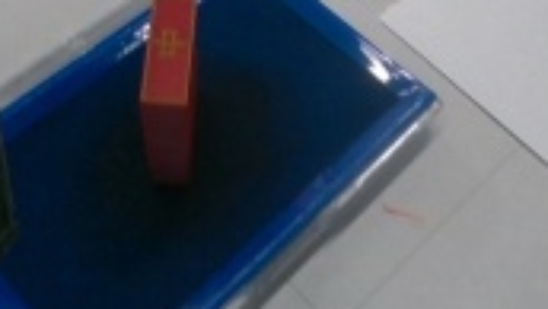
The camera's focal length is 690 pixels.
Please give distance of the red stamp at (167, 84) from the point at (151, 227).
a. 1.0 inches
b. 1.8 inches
b
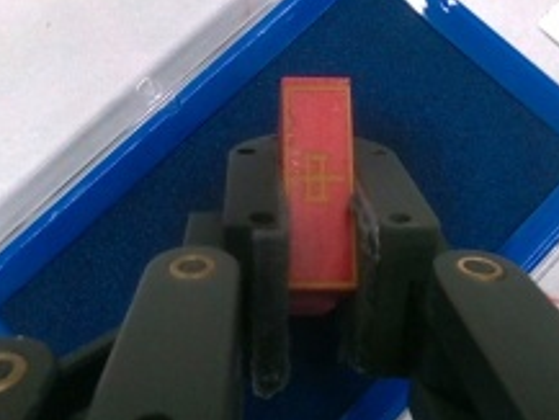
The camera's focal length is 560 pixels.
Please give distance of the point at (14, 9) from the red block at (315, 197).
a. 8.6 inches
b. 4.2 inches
b
